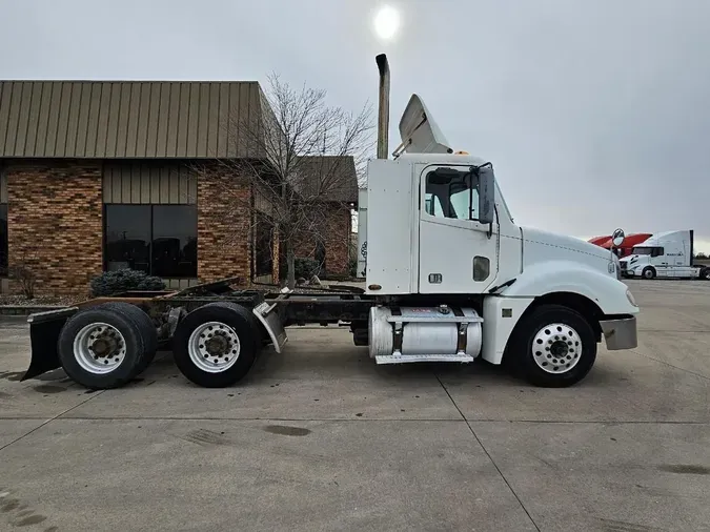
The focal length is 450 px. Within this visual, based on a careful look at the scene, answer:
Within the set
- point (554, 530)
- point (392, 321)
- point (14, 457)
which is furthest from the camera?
point (392, 321)

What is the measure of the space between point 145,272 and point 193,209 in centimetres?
231

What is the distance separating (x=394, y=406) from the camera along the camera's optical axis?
489cm

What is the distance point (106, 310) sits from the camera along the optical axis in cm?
545

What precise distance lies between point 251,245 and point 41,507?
10.5 m

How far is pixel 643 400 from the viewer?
5180mm

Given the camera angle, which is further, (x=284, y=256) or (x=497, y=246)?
(x=284, y=256)

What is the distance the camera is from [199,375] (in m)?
5.45

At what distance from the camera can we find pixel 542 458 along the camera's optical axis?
12.0 feet

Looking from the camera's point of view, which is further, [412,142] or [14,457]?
[412,142]

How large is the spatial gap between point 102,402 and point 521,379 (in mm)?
5002

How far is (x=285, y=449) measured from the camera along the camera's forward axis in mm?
3807

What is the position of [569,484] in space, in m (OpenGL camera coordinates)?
(1.58, -1.60, -3.27)

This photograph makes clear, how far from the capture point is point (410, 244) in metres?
5.53

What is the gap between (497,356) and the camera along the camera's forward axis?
547cm

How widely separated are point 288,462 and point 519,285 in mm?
3477

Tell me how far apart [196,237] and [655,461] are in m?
12.3

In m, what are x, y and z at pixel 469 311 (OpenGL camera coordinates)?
(1.49, -0.59, -5.78)

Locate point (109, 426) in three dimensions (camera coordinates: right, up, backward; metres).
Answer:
(-2.36, -1.54, -4.29)

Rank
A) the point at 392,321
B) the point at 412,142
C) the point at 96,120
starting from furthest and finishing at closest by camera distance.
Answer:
the point at 96,120 > the point at 412,142 > the point at 392,321

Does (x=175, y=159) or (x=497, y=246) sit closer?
(x=497, y=246)

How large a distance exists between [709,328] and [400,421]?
999 cm

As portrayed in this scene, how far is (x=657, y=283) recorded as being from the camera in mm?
30188
